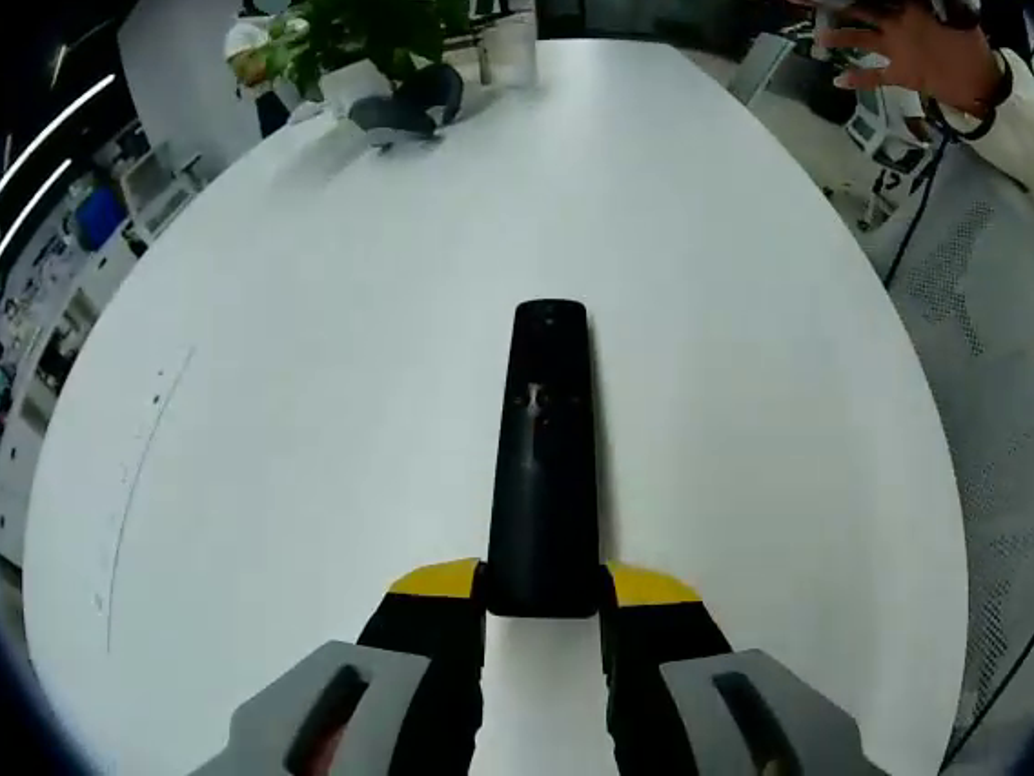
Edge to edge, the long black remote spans 3.3 centimetres.
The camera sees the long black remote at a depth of 10.4 centimetres.
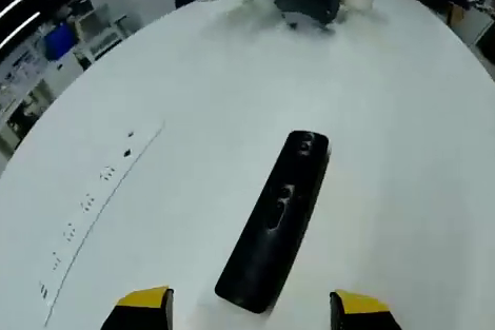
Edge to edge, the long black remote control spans 4.0 centimetres.
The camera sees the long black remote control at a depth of 14.0 centimetres.
